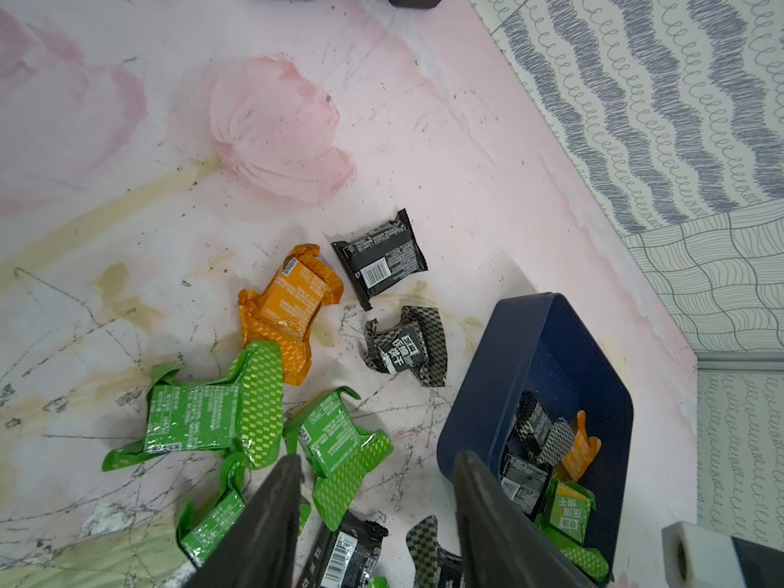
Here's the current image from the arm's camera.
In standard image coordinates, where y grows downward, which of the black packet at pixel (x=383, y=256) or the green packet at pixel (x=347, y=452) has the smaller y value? the black packet
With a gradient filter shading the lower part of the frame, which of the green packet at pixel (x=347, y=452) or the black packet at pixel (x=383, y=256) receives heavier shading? the green packet
